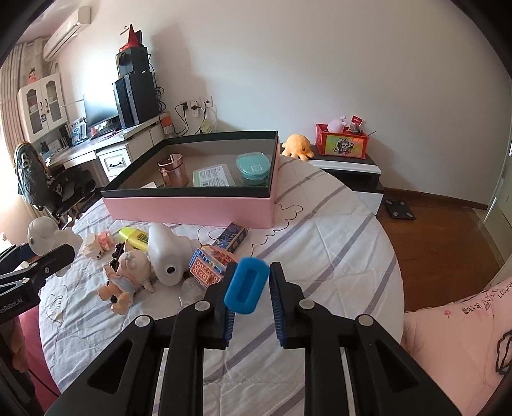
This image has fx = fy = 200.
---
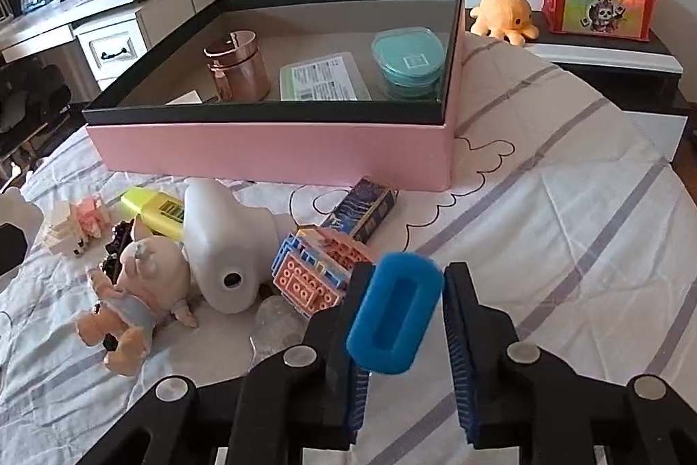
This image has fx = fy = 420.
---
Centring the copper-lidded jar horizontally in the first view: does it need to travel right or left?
right
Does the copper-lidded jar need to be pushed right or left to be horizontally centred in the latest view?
right
